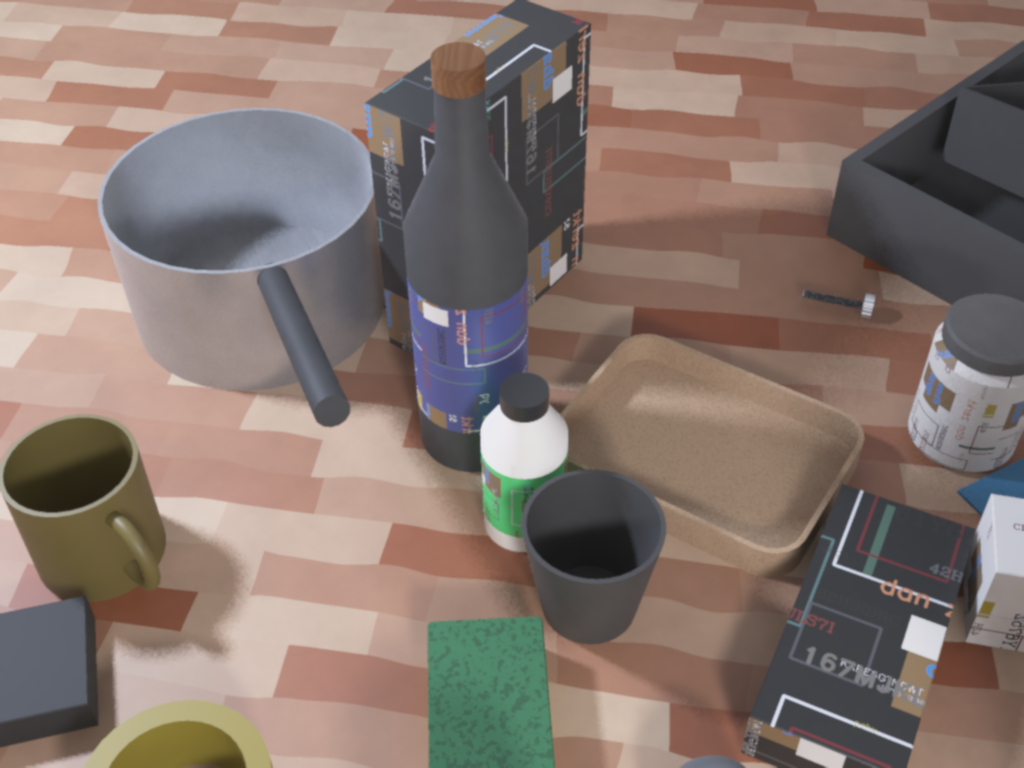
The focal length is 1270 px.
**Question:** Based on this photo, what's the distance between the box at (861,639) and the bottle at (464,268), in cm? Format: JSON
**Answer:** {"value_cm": 31.5}

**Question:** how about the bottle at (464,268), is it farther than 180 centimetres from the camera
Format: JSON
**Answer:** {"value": false}

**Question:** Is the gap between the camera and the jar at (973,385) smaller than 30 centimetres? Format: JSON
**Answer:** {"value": false}

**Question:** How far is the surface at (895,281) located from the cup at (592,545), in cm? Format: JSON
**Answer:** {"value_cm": 37.9}

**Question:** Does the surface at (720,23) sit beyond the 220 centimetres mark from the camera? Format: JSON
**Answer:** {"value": false}

